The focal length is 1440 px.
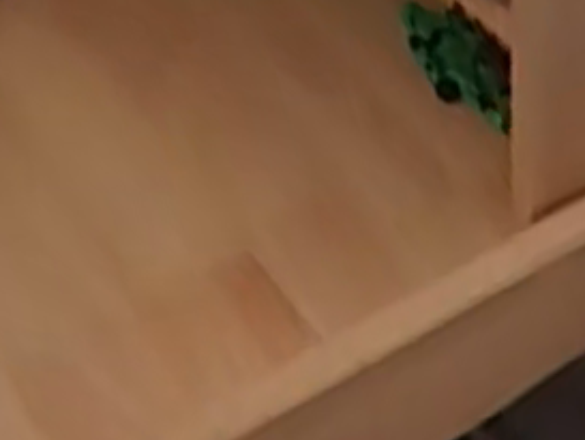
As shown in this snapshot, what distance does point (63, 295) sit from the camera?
0.722m

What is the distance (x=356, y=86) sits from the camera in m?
0.803

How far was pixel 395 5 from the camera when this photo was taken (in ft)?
2.673

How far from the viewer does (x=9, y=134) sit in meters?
0.848

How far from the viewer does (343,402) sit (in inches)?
24.50

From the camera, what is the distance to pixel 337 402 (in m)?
0.620

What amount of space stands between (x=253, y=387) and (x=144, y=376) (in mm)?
57

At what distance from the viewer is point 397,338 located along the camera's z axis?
63.2 centimetres

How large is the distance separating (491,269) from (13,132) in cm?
32.5

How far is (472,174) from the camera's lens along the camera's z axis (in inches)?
29.12

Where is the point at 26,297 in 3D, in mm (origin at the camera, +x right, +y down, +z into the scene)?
(-130, 38, 723)

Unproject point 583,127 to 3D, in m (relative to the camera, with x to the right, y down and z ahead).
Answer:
(0.150, -0.047, 0.733)

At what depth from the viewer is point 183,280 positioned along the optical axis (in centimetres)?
70.7

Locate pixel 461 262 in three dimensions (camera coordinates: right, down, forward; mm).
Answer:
(79, 20, 665)
